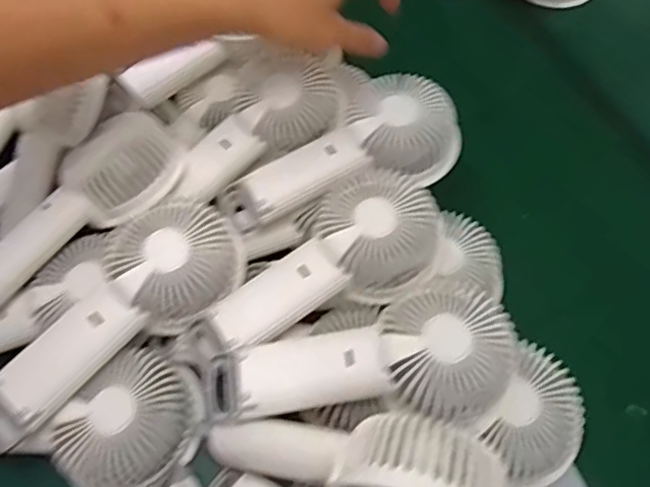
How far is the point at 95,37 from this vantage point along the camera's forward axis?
316mm

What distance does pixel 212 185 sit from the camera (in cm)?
43.9

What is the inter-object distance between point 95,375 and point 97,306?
0.043 metres

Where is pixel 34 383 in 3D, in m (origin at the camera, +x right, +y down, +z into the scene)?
(-0.168, 0.079, 0.358)

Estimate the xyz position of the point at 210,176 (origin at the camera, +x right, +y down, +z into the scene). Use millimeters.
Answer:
(-85, -51, 437)

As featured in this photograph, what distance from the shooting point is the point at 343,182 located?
413 millimetres

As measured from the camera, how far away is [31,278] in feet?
1.355

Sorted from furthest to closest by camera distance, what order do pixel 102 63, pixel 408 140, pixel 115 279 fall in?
pixel 408 140 → pixel 115 279 → pixel 102 63

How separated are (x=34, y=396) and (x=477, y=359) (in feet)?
0.834

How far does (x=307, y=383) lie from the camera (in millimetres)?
347

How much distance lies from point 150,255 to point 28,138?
156 millimetres

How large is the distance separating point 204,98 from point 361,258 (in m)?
0.209

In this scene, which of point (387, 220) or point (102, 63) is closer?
point (102, 63)

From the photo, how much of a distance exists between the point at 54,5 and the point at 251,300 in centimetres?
20.1

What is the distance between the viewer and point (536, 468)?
359 mm

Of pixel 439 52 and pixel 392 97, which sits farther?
pixel 439 52

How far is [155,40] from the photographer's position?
0.343 m

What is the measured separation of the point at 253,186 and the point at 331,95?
9.3 centimetres

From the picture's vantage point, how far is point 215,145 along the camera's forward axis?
445mm

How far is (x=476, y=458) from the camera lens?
0.319 meters

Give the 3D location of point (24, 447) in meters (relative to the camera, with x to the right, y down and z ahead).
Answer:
(-0.178, 0.119, 0.371)

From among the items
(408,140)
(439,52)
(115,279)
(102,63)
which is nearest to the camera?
(102,63)
